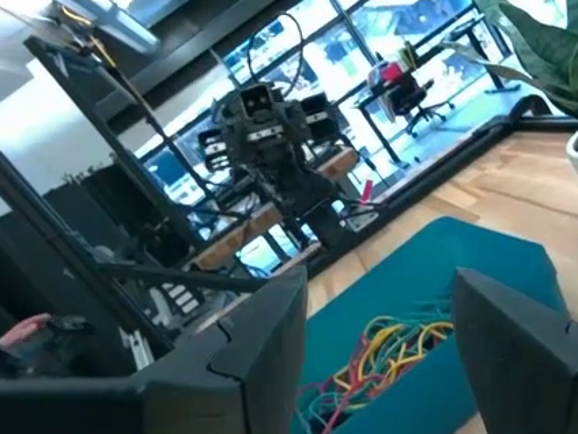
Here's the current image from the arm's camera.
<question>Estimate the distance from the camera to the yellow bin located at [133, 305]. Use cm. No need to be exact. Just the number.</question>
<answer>Not in frame.</answer>
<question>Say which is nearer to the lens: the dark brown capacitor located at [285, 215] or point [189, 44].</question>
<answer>No dark brown capacitor in this image.</answer>
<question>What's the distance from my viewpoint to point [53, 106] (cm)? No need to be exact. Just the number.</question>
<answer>365</answer>
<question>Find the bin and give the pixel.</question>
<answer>[423, 268]</answer>
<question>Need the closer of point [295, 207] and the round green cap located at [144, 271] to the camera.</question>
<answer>Round green cap not found.</answer>
